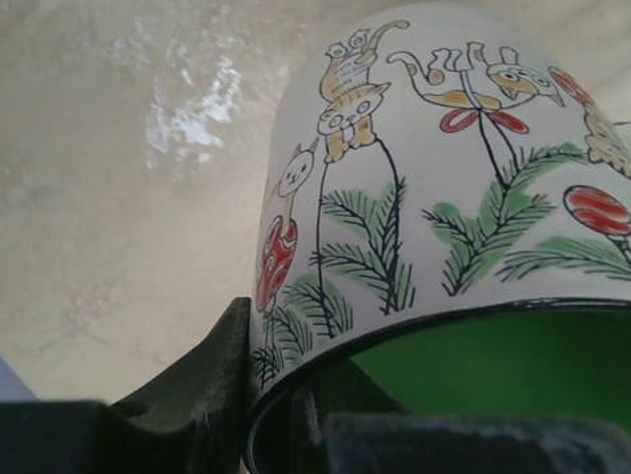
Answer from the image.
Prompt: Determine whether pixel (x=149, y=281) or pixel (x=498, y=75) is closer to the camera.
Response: pixel (x=498, y=75)

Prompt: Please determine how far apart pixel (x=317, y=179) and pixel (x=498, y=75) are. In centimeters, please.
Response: 4.4 centimeters

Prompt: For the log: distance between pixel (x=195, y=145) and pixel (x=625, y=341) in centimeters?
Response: 23.9 centimeters

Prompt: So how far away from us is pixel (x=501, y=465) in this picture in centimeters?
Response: 3.2 centimeters

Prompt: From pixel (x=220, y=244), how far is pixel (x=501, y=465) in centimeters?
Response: 29.9 centimeters

